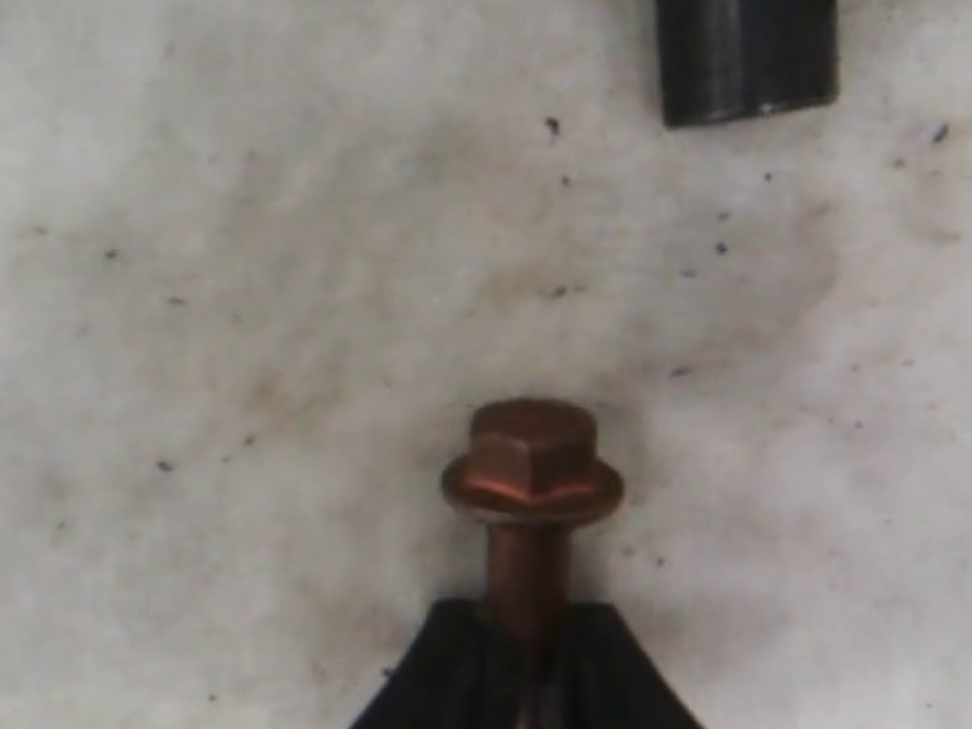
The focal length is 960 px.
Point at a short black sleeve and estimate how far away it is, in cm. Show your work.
Position in the image: (748, 47)
Opposite edges: (659, 49), (836, 49)
Size in pixels = 836 - 659 = 177 px
Real size: about 1.7 cm
Depth = focal length * real size / size in pixels = 960 * 1.7 / 177 = 9.2 cm
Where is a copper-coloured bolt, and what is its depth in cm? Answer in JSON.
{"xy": [532, 460], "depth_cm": 10.0}
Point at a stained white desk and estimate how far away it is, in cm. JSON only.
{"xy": [156, 320], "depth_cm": 10.4}
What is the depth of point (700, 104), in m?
0.093
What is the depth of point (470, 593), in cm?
11.8
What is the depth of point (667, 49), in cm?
9.5
